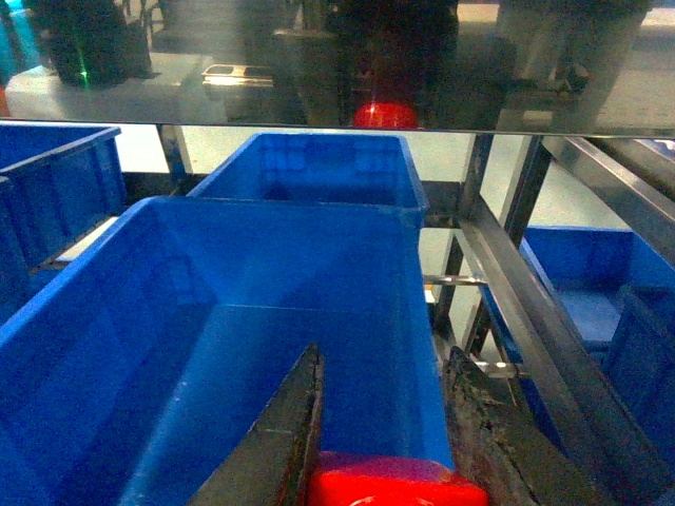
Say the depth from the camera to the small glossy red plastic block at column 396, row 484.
6.5 cm.
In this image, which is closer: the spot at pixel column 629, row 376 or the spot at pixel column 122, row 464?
The spot at pixel column 122, row 464.
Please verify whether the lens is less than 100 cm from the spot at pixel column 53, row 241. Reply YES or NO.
YES.
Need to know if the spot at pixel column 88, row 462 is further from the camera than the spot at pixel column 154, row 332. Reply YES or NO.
NO.
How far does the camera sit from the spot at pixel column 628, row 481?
39.4 cm.
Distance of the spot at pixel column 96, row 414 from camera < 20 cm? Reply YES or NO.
NO.
